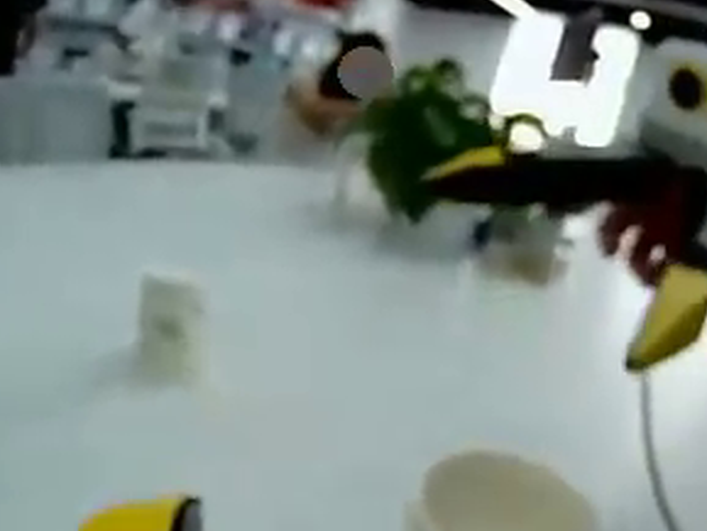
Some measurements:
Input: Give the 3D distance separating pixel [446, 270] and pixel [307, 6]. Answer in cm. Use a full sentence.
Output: The Euclidean distance from pixel [446, 270] to pixel [307, 6] measures 518.8 cm.
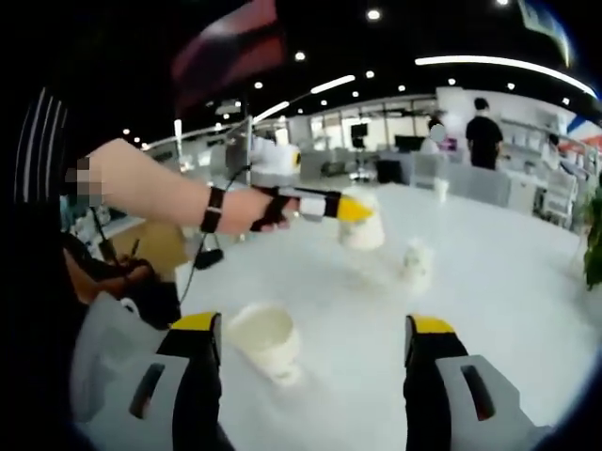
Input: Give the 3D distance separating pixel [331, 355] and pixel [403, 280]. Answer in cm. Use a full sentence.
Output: The Euclidean distance from pixel [331, 355] to pixel [403, 280] measures 21.2 cm.
